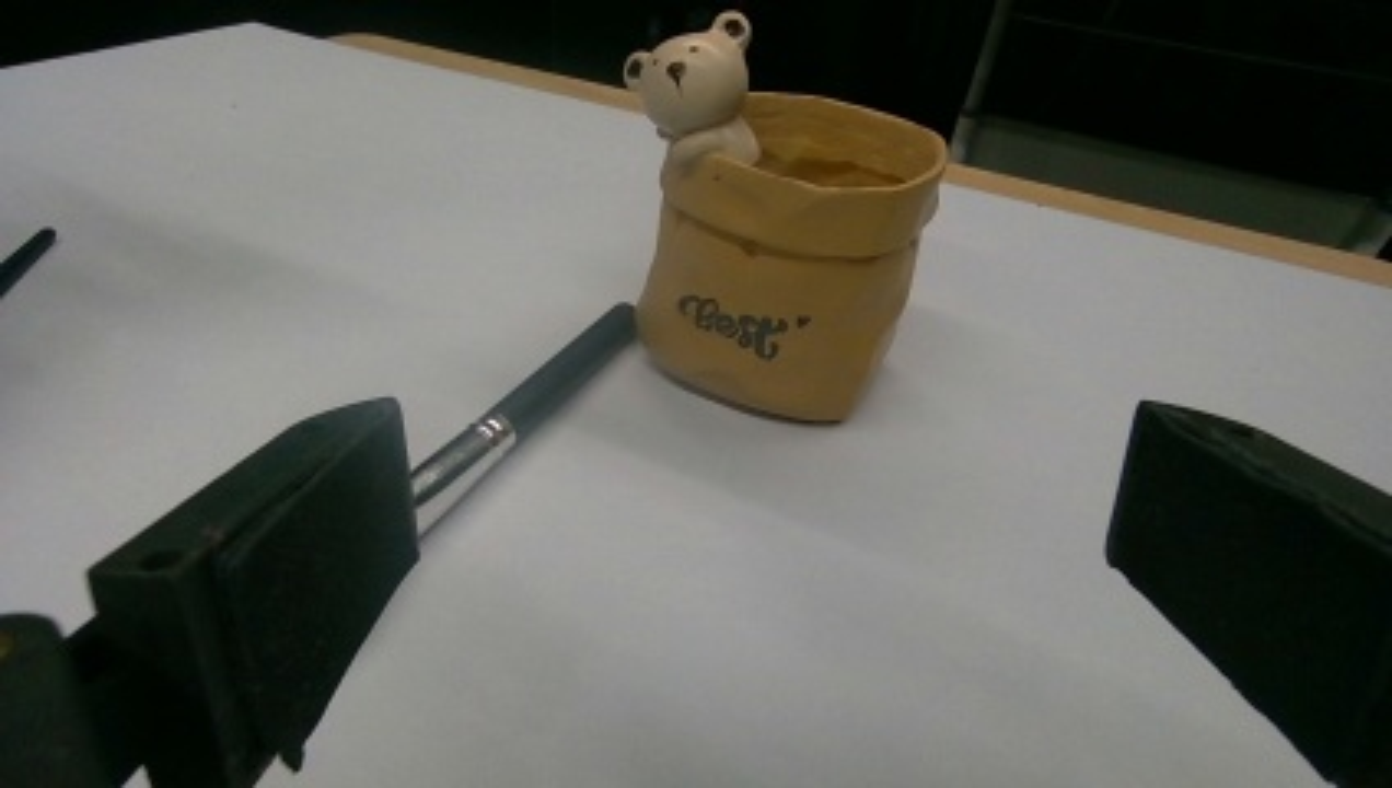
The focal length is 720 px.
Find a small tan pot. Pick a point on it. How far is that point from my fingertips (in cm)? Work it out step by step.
Where the fingertips would meet: pixel (751, 435), depth ≈ 11.2 cm
Small tan pot: pixel (779, 274), depth ≈ 18.6 cm
Ahead = object depth - fingertip depth = 18.6 - 11.2 = 7.4 cm
Right of the fingertips ≈ 1.3 cm
Down from the fingertips ≈ -3.8 cm
Distance = sqrt(ahead^2 + right^2 + down^2) = sqrt(7.4^2 + 1.3^2 + (-3.8)^2) = 8.4 cm
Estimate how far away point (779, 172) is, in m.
0.231
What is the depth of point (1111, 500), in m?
0.201
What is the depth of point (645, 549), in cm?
18.0
